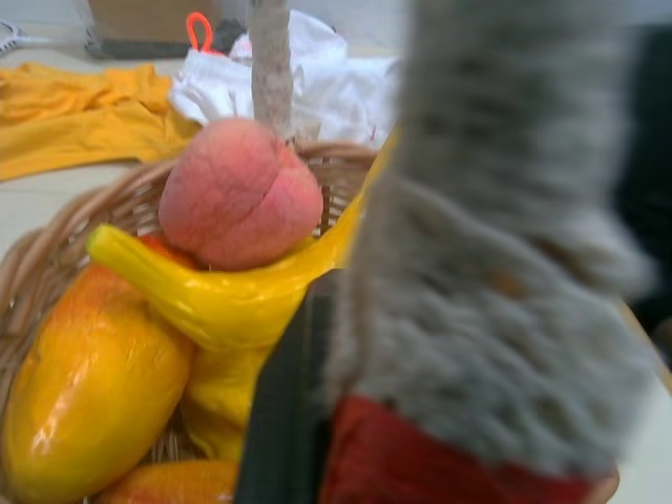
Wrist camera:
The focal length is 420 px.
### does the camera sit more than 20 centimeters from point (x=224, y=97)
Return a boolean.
true

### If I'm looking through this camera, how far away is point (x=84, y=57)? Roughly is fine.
about 56 centimeters

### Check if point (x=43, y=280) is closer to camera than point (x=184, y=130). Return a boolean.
true

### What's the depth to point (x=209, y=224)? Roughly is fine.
about 14 centimeters

